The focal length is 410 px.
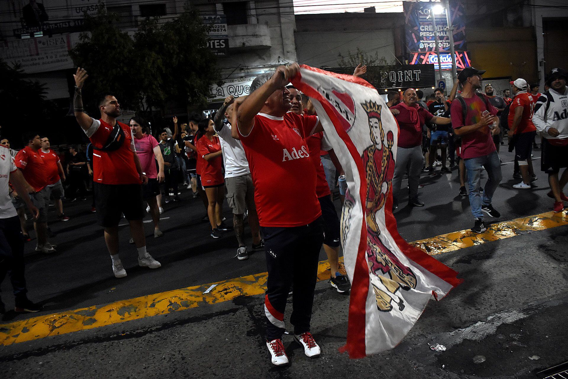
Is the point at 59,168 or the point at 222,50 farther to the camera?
the point at 222,50

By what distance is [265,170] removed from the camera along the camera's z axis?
263 centimetres

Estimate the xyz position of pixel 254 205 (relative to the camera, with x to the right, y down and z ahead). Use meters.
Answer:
(-0.40, 0.21, 5.64)

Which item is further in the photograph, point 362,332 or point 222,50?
point 222,50

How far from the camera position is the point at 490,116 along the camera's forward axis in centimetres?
483

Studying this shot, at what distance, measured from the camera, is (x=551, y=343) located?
2686mm

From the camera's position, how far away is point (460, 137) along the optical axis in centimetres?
558

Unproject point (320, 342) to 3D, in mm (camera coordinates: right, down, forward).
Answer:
(264, 1103, 2971)

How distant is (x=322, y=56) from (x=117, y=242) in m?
26.5

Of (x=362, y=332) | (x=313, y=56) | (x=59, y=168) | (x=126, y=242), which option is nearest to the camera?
(x=362, y=332)

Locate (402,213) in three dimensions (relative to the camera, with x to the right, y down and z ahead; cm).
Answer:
(192, 39, 665)

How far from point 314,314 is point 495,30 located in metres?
33.6

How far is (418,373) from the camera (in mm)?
2471

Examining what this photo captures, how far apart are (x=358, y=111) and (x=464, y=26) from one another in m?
32.1

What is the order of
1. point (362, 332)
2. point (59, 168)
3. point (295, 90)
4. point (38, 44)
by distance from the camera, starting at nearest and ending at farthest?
point (362, 332) < point (295, 90) < point (59, 168) < point (38, 44)

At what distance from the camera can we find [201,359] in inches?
113

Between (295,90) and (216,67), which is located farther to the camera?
(216,67)

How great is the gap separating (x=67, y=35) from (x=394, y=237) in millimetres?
25228

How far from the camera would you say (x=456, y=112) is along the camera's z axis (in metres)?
5.13

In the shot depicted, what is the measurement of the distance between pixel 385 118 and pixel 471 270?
1.99 meters

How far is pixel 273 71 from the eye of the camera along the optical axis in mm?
2543

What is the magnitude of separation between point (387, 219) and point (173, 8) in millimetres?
26546

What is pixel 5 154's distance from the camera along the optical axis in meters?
4.27
